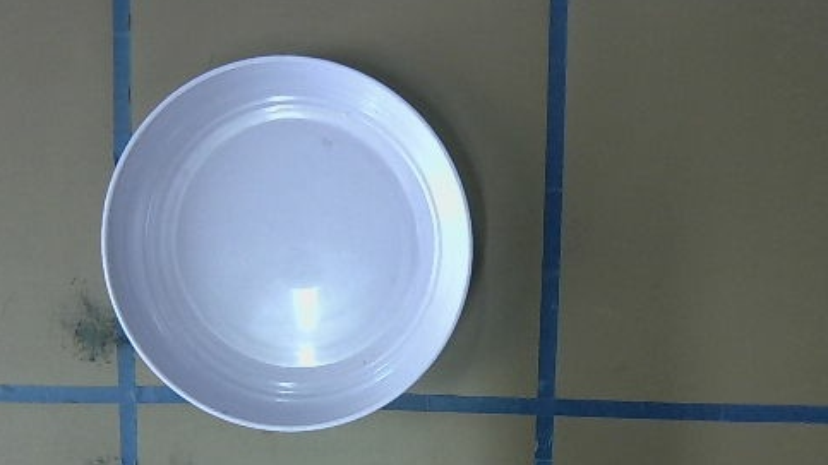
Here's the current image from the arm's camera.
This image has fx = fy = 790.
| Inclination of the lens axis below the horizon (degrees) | 85 |
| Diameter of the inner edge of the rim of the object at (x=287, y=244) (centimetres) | 19.1 |
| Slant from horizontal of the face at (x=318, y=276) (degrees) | 0 |
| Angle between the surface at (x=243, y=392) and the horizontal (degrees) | 39 |
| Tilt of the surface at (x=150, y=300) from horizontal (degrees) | 36 |
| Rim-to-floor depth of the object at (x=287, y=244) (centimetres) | 2.1 |
